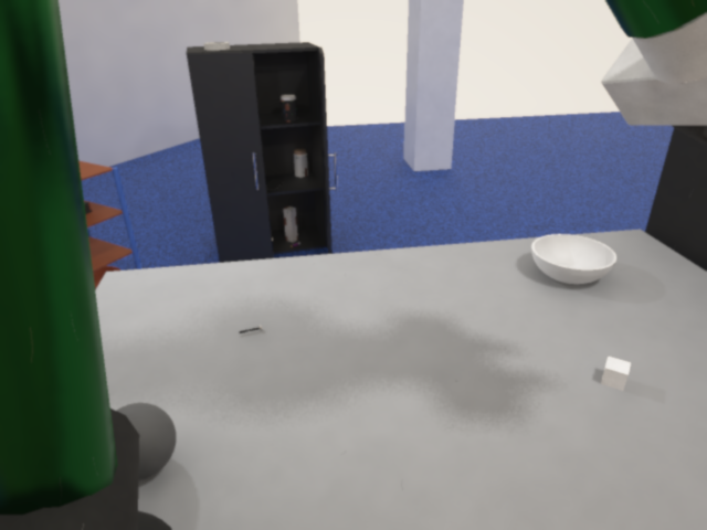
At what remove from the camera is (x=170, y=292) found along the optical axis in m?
0.75

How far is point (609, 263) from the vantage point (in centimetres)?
74.8

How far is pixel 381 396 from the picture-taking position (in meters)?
0.55

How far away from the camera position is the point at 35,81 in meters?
0.19

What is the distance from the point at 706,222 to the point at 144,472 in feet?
2.78

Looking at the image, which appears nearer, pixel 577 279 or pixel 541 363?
pixel 541 363

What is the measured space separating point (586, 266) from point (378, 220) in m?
2.19

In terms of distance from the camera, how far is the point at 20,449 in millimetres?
242

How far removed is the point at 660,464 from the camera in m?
0.47

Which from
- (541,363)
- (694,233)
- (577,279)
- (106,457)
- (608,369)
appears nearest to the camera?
(106,457)

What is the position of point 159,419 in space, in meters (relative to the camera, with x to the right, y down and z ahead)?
(-0.170, 0.135, 0.448)

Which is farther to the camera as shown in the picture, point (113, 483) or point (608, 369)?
point (608, 369)

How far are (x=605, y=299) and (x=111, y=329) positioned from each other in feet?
2.20

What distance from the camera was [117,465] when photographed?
1.018ft

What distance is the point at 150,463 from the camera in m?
0.43

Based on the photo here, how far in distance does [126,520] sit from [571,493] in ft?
1.17

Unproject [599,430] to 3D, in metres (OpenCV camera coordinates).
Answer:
(0.242, 0.163, 0.502)
